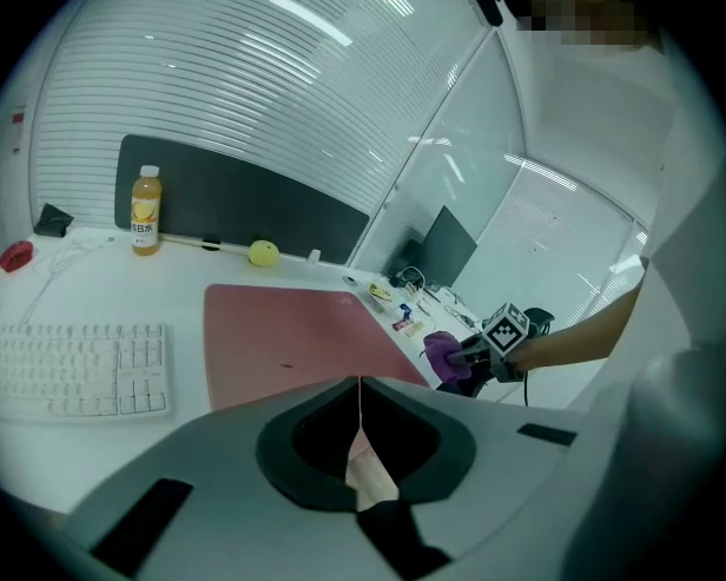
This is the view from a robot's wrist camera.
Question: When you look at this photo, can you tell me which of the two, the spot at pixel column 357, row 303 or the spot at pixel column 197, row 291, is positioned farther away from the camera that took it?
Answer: the spot at pixel column 357, row 303

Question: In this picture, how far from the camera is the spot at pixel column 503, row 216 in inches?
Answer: 52.1 in

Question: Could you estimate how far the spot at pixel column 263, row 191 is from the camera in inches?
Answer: 16.0 in

